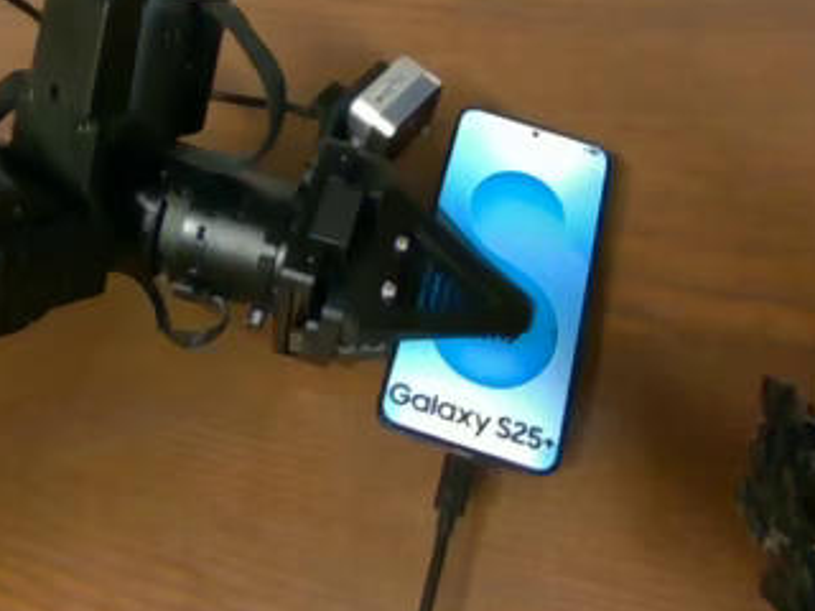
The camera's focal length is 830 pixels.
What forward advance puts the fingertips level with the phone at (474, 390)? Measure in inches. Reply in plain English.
It's 7.9 inches.

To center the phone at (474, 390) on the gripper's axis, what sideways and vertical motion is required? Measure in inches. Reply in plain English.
Go 2.6 inches right and 5.4 inches down.

